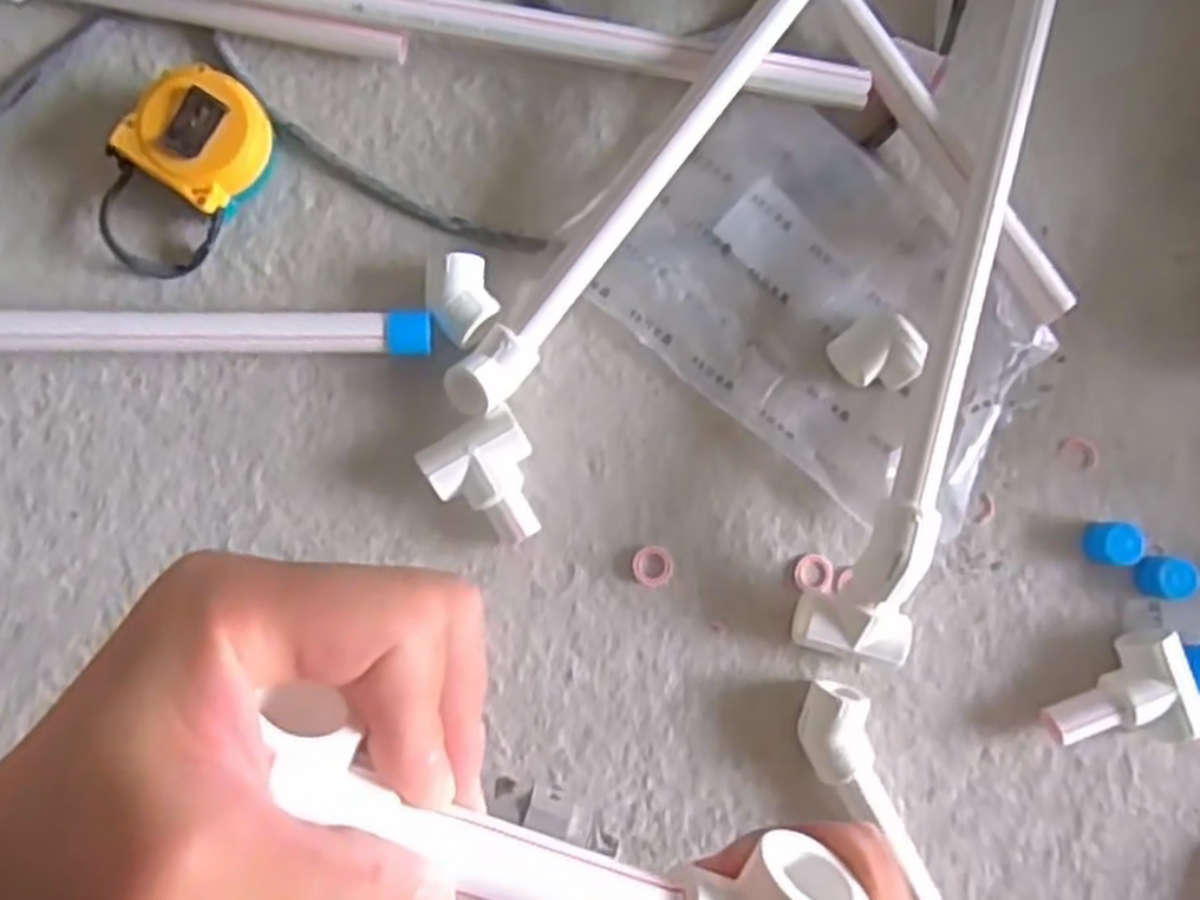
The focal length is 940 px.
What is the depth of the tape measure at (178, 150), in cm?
47.4
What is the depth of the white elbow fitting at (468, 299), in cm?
48.2
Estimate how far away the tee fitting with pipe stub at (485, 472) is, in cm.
47.8
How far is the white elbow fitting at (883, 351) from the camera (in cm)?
49.6
